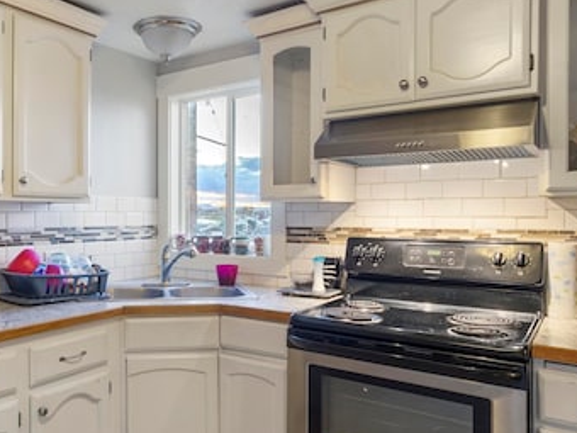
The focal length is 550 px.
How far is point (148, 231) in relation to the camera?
3201 mm

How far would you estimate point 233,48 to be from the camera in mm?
3047

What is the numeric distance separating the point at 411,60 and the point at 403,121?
0.22 metres

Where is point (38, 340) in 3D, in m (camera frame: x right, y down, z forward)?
(-0.88, 0.44, 1.81)

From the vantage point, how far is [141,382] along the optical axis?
219cm

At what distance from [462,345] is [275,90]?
1.46m

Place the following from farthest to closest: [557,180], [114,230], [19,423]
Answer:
[114,230]
[557,180]
[19,423]

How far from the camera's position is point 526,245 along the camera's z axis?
7.39ft

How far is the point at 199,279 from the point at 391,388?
150 cm

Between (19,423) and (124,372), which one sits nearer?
(19,423)

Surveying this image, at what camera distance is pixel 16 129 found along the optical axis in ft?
6.93

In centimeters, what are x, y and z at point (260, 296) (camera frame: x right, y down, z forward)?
(-14, 37, 255)

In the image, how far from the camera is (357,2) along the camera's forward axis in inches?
91.2

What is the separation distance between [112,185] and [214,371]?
4.16 feet

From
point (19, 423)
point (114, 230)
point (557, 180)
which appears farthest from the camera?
point (114, 230)

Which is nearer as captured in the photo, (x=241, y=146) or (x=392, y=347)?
(x=392, y=347)

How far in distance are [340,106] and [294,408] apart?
1.21 meters

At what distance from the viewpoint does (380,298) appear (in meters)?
2.46

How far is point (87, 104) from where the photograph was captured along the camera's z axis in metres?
2.44

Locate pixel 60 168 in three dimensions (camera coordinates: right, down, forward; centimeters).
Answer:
(-100, -21, 231)

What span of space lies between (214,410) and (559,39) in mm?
1856

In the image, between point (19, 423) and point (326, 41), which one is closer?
point (19, 423)

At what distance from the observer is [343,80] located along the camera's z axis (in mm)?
2348
